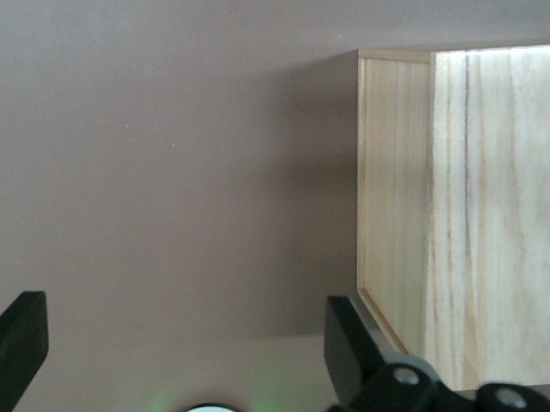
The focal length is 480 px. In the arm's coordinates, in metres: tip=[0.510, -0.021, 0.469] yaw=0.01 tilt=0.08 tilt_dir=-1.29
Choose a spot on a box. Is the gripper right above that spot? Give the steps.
Box: at (506, 212)
Spot straight below the gripper: (201, 133)
Error right in the picture ≈ 0.286 m
Error up in the picture ≈ -0.052 m
Picture right, in the arm's axes = (cos(yaw), sin(yaw)) = (cos(0.01), sin(0.01)) = (1.000, 0.010)
Picture up, in the arm's axes = (-sin(yaw), cos(yaw)) = (-0.010, 1.000)
Move = error right × picture right + error up × picture up = 0.286 × (1.000, 0.010) + (-0.052) × (-0.010, 1.000) = (0.287, -0.049) m
Target = tip + move = (0.510, -0.021) + (0.287, -0.049) = (0.797, -0.070) m
Length of the move = √(0.287² + (-0.049)²) = 0.291 m
Lined up (within 0.02 m)? 0.291 ≥ 0.02, so no
